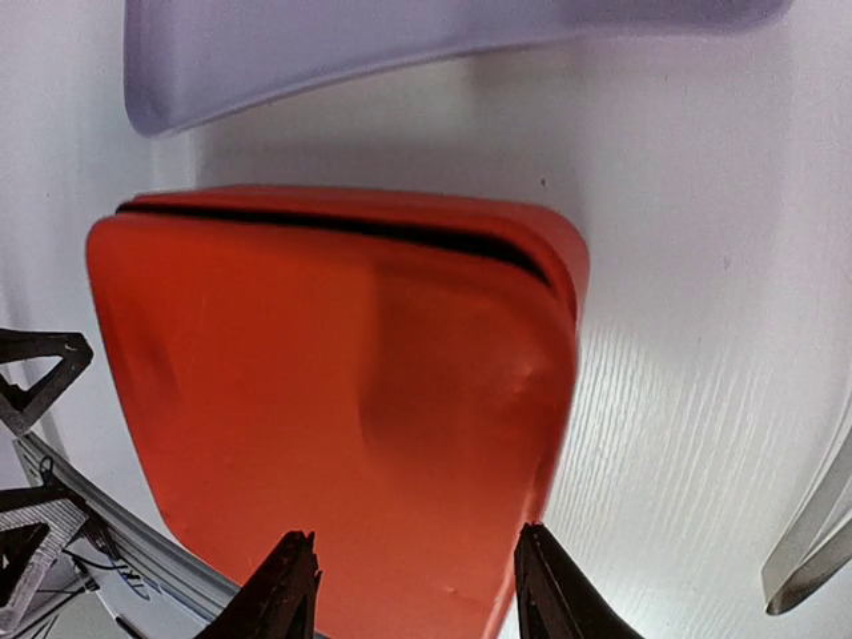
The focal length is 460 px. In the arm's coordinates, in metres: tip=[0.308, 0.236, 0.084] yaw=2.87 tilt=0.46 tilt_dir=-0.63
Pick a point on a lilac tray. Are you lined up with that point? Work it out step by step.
Lilac tray: pixel (203, 59)
Spot straight below the gripper: (446, 503)
Offset right in the image: about -0.151 m
Offset up in the image: about 0.146 m
Image right, in the arm's axes = (cos(yaw), sin(yaw)) = (cos(2.87), sin(2.87)) = (-0.963, 0.268)
Image up, in the arm's axes = (-sin(yaw), cos(yaw)) = (-0.268, -0.963)
Move = offset right * image right + offset up * image up = -0.151 * (-0.963, 0.268) + 0.146 * (-0.268, -0.963) = (0.106, -0.181) m
New position = tip + move = (0.308, 0.236) + (0.106, -0.181) = (0.414, 0.055) m
Length of the move = sqrt(0.106^2 + (-0.181)^2) = 0.210 m
Lined up (within 0.02 m)? 0.210 >= 0.02, so no
